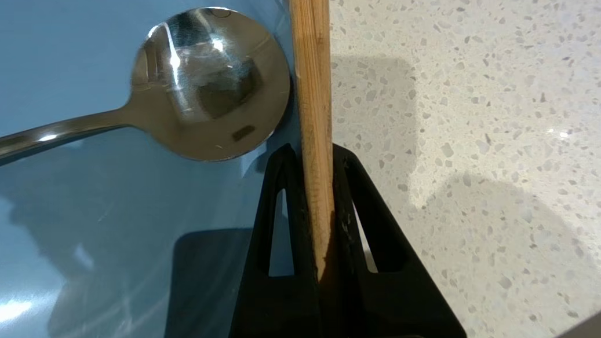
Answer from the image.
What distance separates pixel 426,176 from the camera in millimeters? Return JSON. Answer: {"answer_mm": 155}
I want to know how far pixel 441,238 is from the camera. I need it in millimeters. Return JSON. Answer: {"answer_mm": 149}
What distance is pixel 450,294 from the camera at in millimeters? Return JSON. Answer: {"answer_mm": 144}
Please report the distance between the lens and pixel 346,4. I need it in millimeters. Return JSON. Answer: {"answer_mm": 162}
